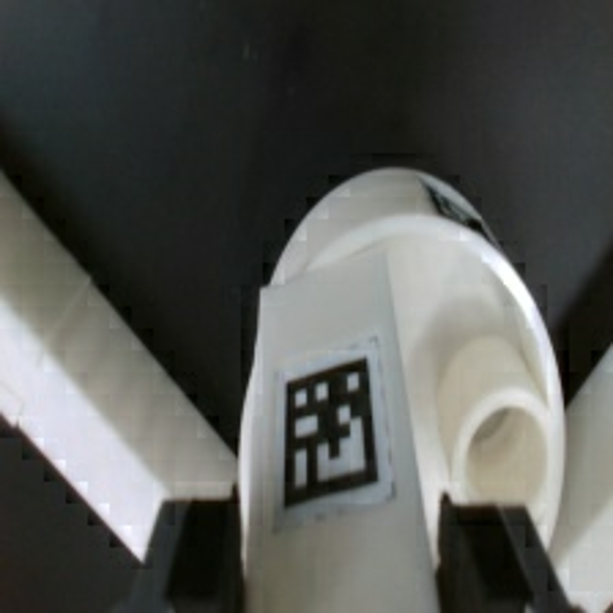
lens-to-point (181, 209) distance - 6.0 inches
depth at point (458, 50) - 5.3 inches
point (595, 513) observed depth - 5.4 inches
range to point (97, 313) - 6.1 inches
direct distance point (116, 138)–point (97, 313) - 1.4 inches
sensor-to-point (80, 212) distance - 6.1 inches
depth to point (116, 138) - 5.8 inches
